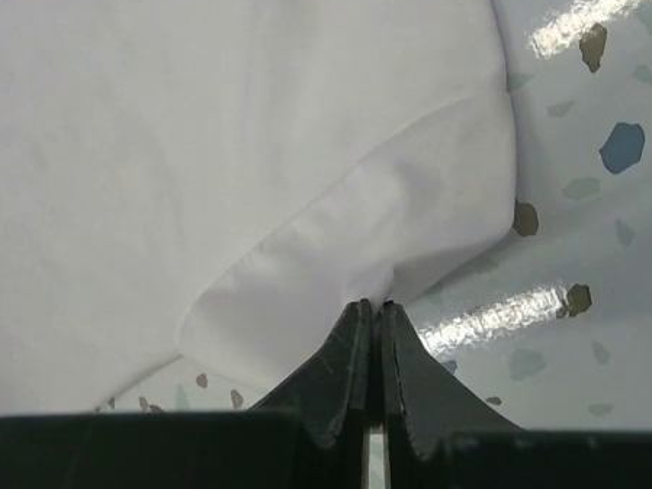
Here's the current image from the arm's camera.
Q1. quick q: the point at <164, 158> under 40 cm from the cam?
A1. Yes

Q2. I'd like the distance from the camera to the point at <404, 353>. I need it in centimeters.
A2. In camera coordinates, the point at <404, 353> has a depth of 10.2 cm.

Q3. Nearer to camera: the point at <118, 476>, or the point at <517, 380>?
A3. For the point at <118, 476> versus the point at <517, 380>, closer to the camera is the point at <118, 476>.

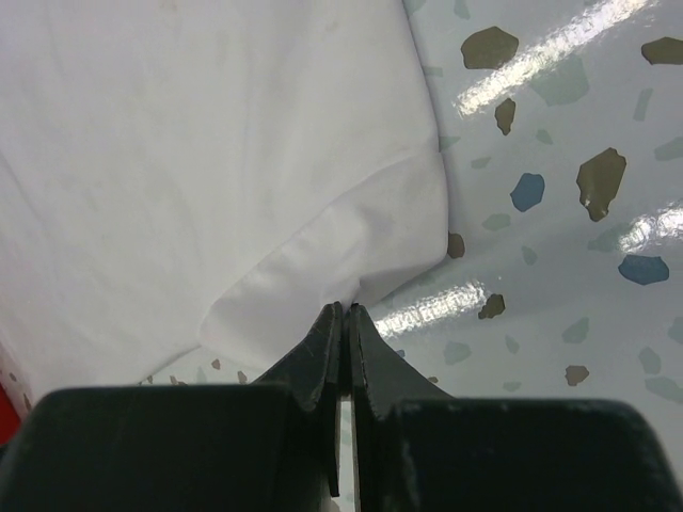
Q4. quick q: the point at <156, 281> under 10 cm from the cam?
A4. No

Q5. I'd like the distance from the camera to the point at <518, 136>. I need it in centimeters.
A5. In camera coordinates, the point at <518, 136> has a depth of 16.5 cm.

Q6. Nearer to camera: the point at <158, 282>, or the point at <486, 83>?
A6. For the point at <158, 282> versus the point at <486, 83>, closer to the camera is the point at <486, 83>.

